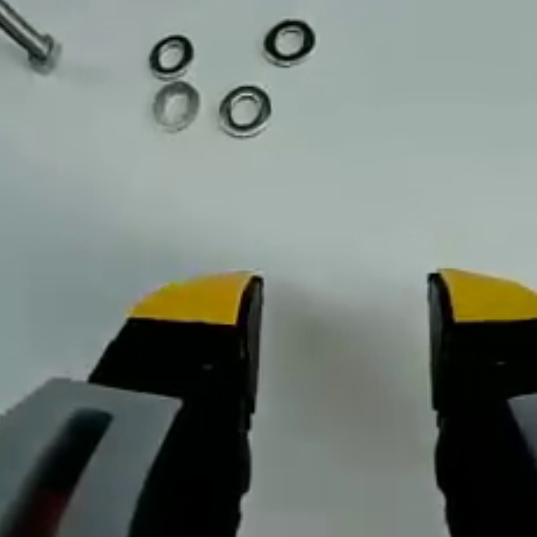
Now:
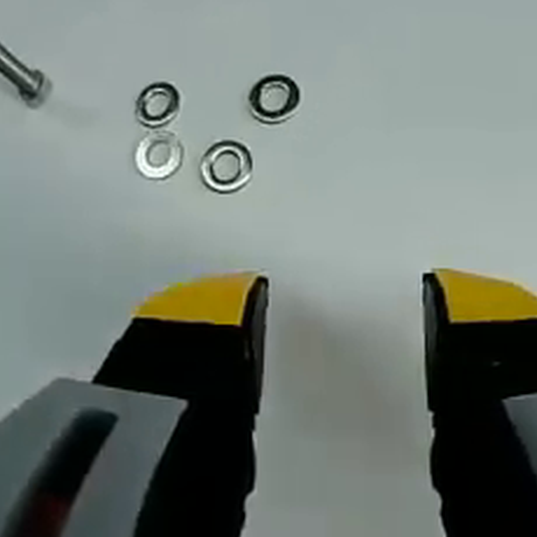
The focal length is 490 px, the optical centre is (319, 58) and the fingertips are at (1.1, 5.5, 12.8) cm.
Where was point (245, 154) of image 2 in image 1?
[263, 100]
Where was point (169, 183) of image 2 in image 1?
[185, 136]
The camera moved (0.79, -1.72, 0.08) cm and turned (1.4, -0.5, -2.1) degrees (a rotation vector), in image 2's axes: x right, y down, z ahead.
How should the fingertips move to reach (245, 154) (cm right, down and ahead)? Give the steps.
In image 1: (263, 100)
Lens distortion: small
Corrected for the turn = (263, 100) rotated by (-1.4, 0.5, 2.1) degrees = (265, 110)
Shift in y = 110 - 154 = -44 px
Pixels from centre = 110 - 58 = 52 px
Depth = (focal length * move down - pixels from centre * move ahead) / shift = (490 * (-1.72) - 52 * 0.08) / (-44) = (-842.8 - 4.16) / (-44) = -846.96 / (-44) = 19.2 cm
Right of the camera: about -3.0 cm
Down from the camera: about 3.9 cm
From the fingertips = (right, down, depth) - fingertips = (-3.0, 3.9, 19.2) - (1.1, 5.5, 12.8) = (-4.1, -1.6, 6.4) cm
Would closing now pinch that exact spot? no
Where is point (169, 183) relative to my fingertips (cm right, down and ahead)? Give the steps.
In image 1: (185, 136)
Lens distortion: too large to triangulate
Depth by eye: about 18.1 cm
Right of the camera: about -5.9 cm
Down from the camera: about 4.9 cm
From the fingertips = (right, down, depth) - fingertips = (-5.9, 4.9, 18.1) - (1.1, 5.5, 12.8) = (-7.0, -0.6, 5.3) cm
Would closing now pinch that exact spot? no
